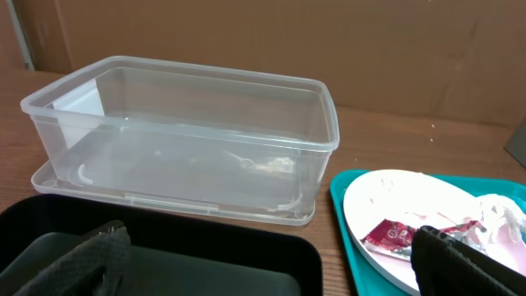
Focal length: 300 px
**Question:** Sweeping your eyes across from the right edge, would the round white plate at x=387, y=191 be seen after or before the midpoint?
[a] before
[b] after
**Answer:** [a]

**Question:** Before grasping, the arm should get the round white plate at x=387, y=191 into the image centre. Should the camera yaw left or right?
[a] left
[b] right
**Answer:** [b]

